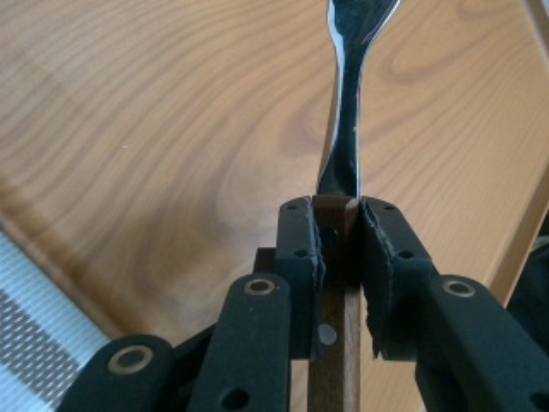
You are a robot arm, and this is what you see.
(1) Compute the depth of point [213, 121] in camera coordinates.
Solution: 0.139 meters
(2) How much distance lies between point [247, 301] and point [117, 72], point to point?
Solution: 0.094 meters
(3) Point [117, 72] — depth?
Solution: 0.124 meters
